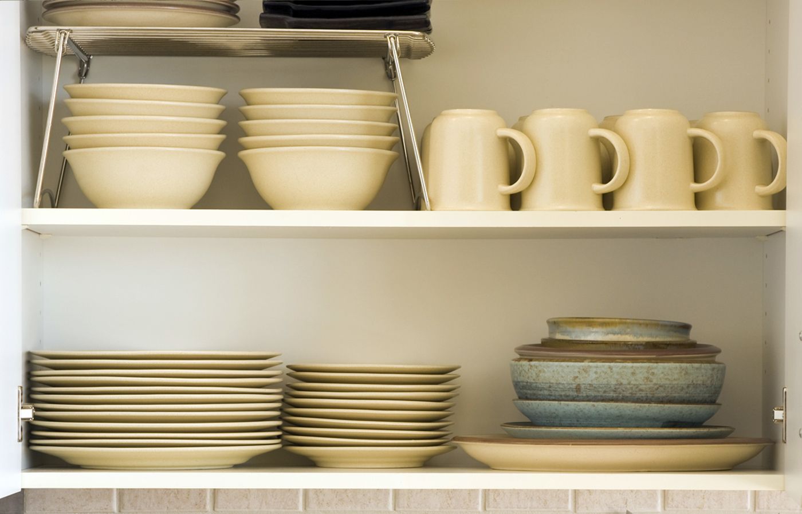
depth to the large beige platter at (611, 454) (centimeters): 153.6
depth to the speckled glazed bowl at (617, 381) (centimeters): 154.8
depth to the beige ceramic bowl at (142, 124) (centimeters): 156.1
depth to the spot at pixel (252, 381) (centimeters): 158.8
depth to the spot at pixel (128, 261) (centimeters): 174.0
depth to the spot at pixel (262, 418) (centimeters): 162.5
